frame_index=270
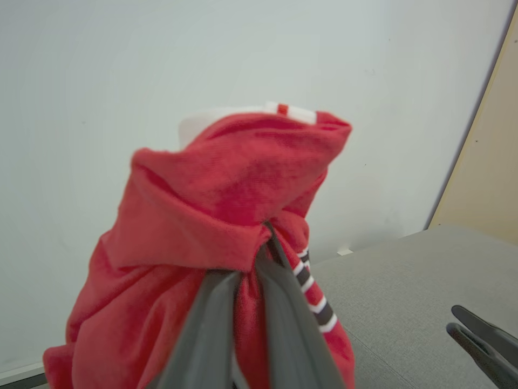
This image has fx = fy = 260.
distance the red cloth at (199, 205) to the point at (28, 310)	0.656 meters
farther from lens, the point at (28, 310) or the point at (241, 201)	the point at (28, 310)
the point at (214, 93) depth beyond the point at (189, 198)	0.502 meters
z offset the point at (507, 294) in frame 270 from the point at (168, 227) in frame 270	0.536 meters
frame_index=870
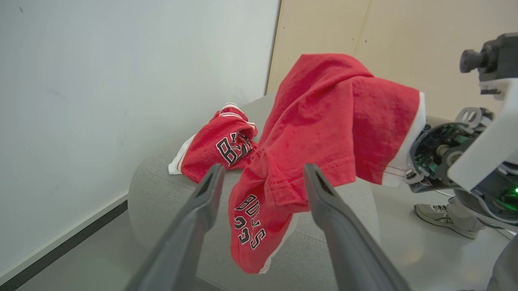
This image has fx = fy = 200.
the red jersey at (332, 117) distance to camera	0.162 meters
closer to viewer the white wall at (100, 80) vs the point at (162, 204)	the point at (162, 204)
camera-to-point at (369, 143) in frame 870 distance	0.165 meters
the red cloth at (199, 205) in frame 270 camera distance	0.082 meters
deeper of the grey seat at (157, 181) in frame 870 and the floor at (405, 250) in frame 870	the floor
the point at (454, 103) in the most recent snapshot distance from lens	1.207 meters
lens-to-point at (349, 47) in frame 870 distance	1.246 meters
